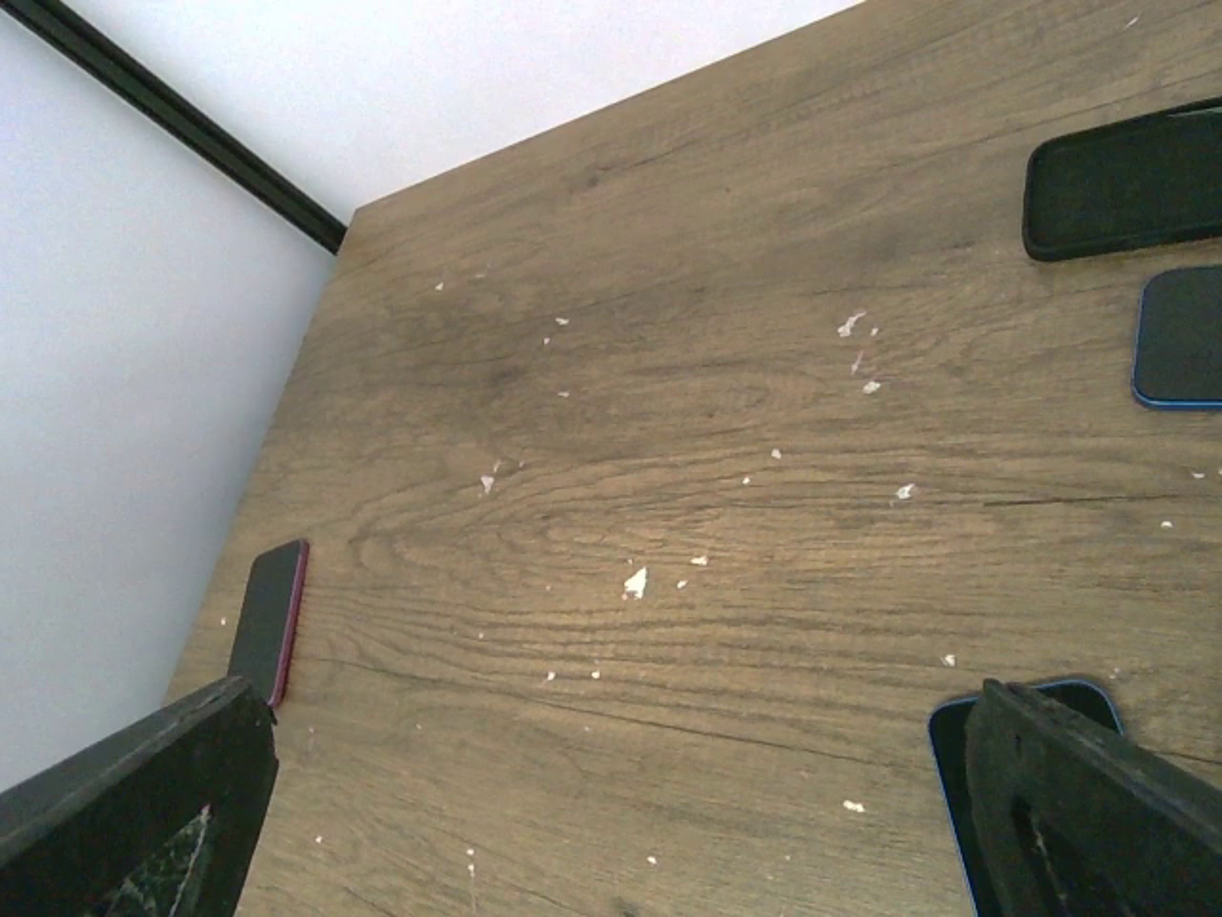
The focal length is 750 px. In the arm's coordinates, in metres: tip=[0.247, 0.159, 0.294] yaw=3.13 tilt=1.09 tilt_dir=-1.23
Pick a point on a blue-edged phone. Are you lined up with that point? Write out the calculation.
Blue-edged phone: at (1177, 354)
Spot straight below the gripper: (1003, 850)
Offset right in the picture ≈ 0.120 m
Offset up in the picture ≈ 0.191 m
Picture right, in the arm's axes = (cos(yaw), sin(yaw)) = (cos(3.13), sin(3.13)) = (-1.000, 0.012)
Picture up, in the arm's axes = (-sin(yaw), cos(yaw)) = (-0.012, -1.000)
Move = offset right * picture right + offset up * picture up = 0.120 * (-1.000, 0.012) + 0.191 * (-0.012, -1.000) = (-0.122, -0.190) m
Goal = tip + move = (0.247, 0.159) + (-0.122, -0.190) = (0.125, -0.031) m
Distance to move = sqrt((-0.122)^2 + (-0.190)^2) = 0.226 m
Lined up (within 0.02 m)? 0.226 >= 0.02, so no
